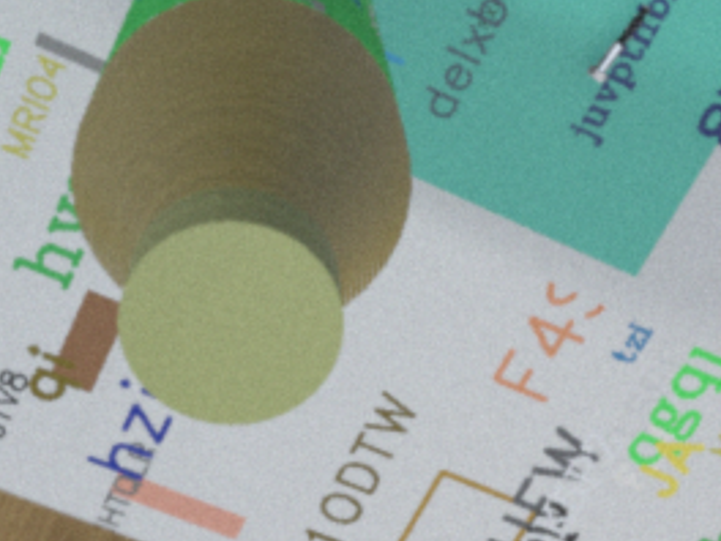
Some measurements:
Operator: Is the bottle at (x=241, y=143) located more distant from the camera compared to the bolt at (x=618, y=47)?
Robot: Nope.
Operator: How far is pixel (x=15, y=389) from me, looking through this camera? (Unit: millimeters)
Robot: About 391 millimeters.
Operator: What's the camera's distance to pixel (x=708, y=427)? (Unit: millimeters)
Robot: About 407 millimeters.
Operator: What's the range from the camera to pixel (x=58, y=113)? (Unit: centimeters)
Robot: About 36.0 centimeters.
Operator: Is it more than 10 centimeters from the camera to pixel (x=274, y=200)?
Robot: Yep.
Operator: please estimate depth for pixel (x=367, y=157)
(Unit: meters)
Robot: About 0.222 meters.
